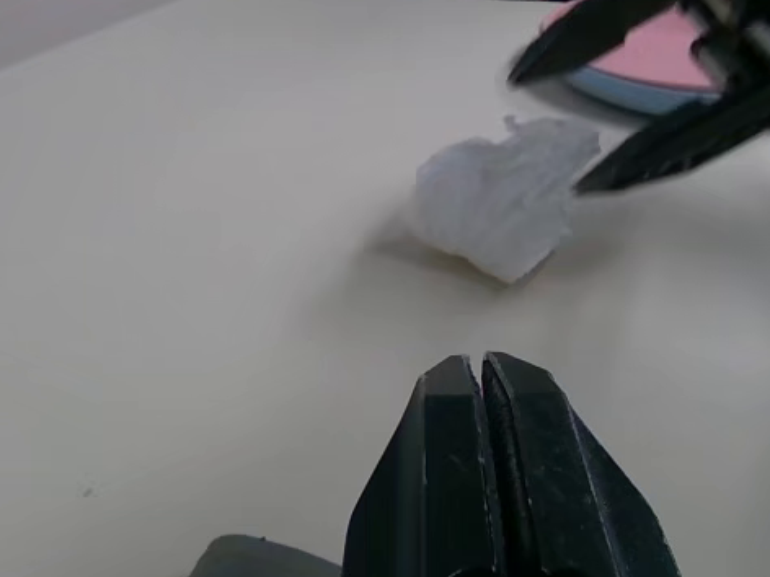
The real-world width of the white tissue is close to 2.5 inches.
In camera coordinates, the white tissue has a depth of 10.8 inches.
